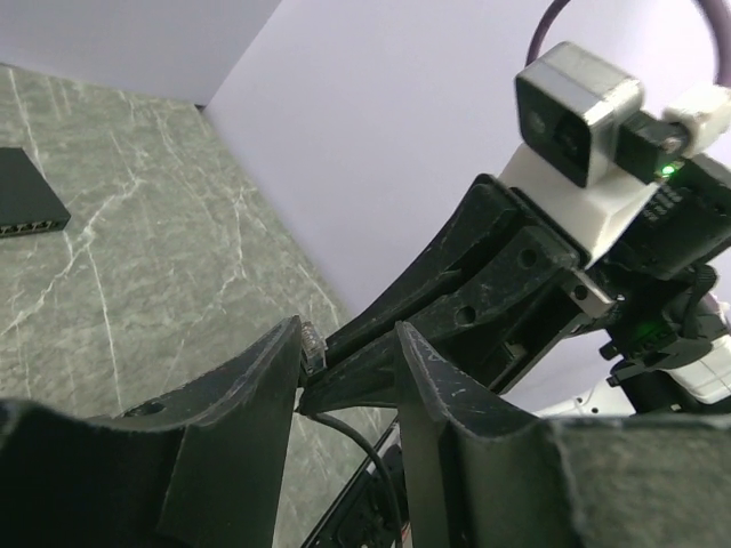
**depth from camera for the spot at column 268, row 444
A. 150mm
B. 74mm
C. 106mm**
C.

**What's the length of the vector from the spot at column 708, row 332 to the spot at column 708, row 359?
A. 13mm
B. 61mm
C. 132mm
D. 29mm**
C.

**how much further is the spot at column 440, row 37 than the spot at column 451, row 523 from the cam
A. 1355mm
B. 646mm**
B.

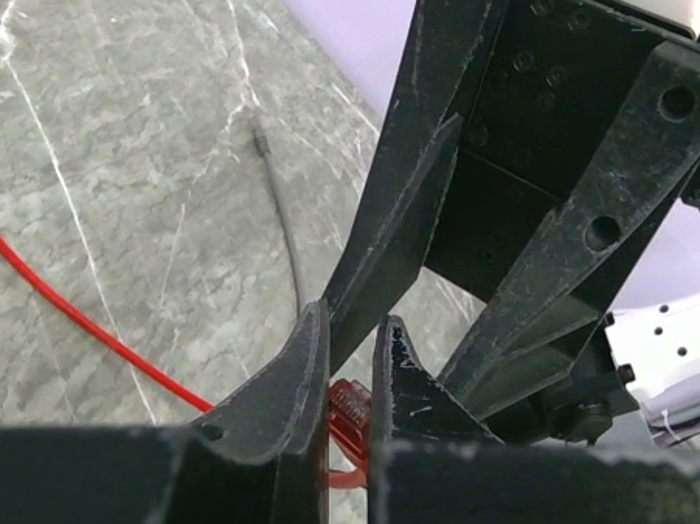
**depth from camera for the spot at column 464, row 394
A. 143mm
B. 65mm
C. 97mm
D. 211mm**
A.

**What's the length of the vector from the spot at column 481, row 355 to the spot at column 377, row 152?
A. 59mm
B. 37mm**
A.

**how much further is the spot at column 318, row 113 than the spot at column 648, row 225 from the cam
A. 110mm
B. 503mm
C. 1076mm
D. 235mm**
B.

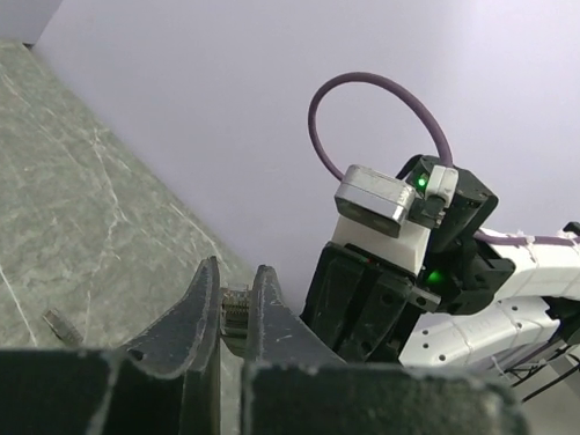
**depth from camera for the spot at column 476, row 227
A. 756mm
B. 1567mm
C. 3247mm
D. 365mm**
D.

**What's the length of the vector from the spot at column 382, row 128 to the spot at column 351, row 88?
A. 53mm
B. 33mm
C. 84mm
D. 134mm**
C.

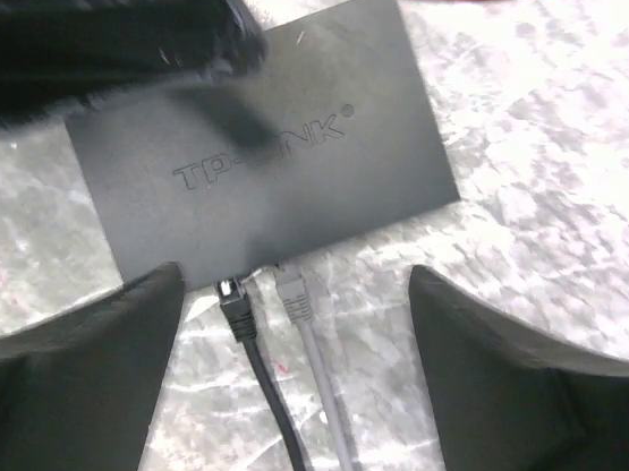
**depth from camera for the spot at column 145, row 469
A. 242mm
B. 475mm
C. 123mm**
A.

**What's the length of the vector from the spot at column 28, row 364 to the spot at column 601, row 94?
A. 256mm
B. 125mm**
A.

